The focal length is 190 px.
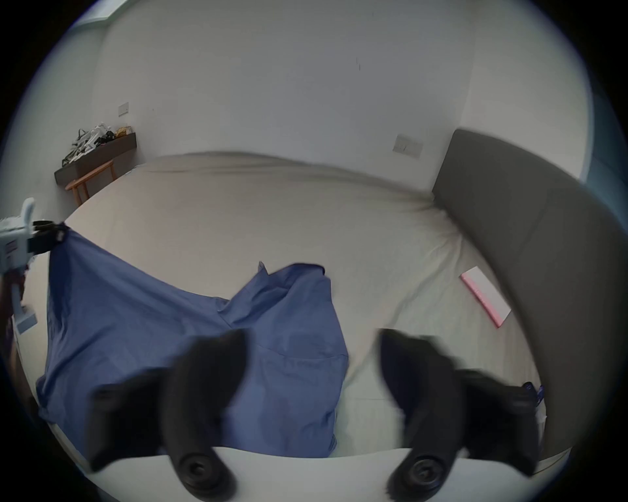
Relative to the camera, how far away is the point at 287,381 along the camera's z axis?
21.8cm

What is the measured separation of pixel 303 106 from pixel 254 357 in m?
1.102

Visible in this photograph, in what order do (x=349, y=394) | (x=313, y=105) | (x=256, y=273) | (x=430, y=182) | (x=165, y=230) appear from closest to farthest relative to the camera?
(x=349, y=394) < (x=256, y=273) < (x=165, y=230) < (x=313, y=105) < (x=430, y=182)

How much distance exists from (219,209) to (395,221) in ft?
1.987

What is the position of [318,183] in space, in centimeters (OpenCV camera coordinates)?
(1.8, -29.3, 77.1)

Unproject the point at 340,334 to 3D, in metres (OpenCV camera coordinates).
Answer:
(0.043, 0.139, 0.287)

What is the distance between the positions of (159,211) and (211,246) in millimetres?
303

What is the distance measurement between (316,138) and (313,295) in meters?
0.933

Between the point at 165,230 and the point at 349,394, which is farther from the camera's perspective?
the point at 165,230

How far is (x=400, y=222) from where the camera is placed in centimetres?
63.8

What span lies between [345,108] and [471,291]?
1.013 m

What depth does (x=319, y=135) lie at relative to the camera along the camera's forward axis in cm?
91.4

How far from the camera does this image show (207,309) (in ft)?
0.876

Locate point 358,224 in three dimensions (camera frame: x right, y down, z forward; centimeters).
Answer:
(13.9, -8.4, 56.5)

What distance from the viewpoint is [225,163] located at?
832 millimetres

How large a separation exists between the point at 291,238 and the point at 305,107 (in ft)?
2.701

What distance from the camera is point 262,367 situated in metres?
0.227

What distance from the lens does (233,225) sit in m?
0.466

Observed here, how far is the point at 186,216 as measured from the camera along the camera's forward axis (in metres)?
0.468

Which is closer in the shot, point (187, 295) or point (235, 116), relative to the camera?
point (187, 295)

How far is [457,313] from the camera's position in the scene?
1.148ft

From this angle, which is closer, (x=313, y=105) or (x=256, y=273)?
(x=256, y=273)

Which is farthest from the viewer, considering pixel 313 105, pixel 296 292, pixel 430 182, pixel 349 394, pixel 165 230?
pixel 430 182
